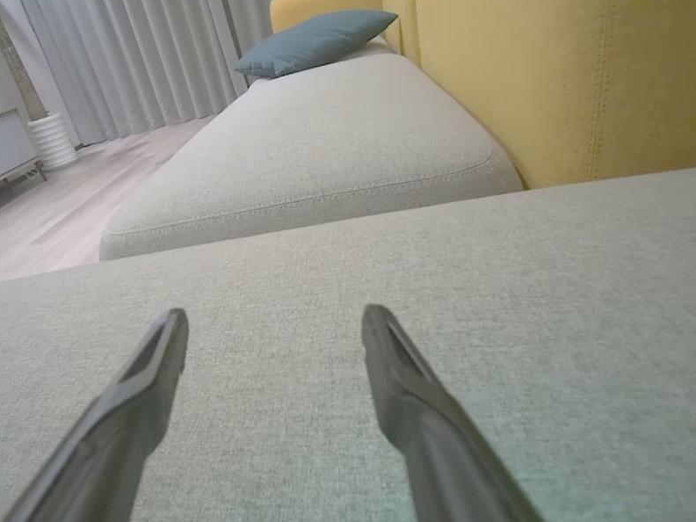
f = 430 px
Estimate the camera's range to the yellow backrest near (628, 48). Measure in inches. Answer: 15.8
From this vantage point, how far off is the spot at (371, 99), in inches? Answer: 30.4
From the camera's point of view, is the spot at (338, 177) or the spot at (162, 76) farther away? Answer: spot at (162, 76)
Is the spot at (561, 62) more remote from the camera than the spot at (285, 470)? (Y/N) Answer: Y
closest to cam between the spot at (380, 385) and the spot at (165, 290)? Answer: spot at (380, 385)
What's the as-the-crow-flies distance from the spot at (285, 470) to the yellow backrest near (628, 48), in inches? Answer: 17.1
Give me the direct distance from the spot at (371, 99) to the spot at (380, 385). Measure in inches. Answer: 29.4
